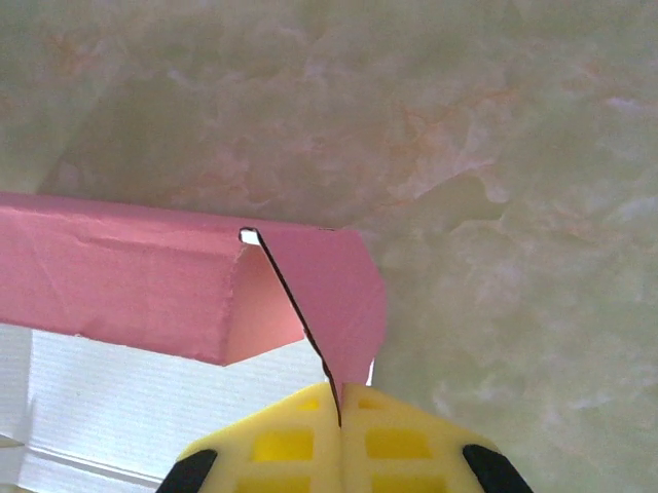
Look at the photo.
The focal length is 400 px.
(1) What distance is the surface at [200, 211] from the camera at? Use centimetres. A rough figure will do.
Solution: 23 centimetres
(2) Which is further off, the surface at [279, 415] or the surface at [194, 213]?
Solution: the surface at [194, 213]
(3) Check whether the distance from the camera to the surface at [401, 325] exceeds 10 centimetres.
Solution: yes
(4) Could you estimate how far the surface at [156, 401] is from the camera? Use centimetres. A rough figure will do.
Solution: 24 centimetres
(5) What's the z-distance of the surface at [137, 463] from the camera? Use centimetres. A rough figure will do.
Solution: 24 centimetres
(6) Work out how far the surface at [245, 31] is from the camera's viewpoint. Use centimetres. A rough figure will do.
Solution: 22 centimetres
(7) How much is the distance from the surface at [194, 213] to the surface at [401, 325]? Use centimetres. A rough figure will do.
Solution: 13 centimetres
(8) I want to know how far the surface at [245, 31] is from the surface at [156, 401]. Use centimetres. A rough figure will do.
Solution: 22 centimetres
